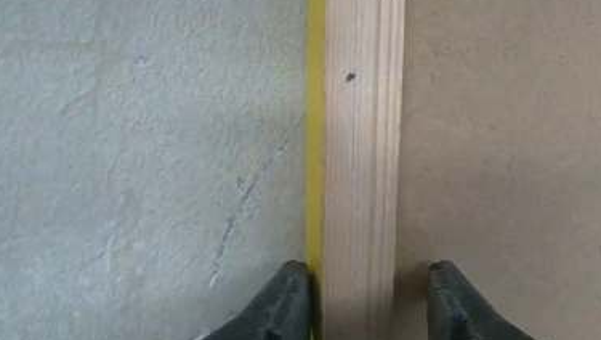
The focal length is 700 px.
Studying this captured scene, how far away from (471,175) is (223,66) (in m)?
0.058

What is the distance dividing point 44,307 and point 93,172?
0.031 meters

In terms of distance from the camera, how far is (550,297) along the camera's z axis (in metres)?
0.162

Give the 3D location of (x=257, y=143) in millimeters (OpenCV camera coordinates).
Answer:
(-9, -5, 148)

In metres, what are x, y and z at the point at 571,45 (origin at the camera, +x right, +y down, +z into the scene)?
(0.059, -0.027, 0.148)

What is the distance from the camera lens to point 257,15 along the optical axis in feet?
0.468

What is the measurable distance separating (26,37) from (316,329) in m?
0.082

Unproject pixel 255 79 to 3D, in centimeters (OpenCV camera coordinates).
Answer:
(-0.9, -1.8, 14.5)

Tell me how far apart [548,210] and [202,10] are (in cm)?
8.8

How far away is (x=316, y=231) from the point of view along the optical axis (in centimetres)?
14.7

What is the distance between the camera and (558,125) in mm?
152

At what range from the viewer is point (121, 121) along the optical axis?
144 millimetres

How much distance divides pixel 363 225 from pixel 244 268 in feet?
0.091

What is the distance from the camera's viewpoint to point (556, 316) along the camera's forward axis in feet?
0.535

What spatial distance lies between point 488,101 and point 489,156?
12 millimetres

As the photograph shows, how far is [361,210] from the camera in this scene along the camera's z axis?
0.145m

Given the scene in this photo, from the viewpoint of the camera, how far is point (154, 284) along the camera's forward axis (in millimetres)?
152

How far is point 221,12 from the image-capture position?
0.142m
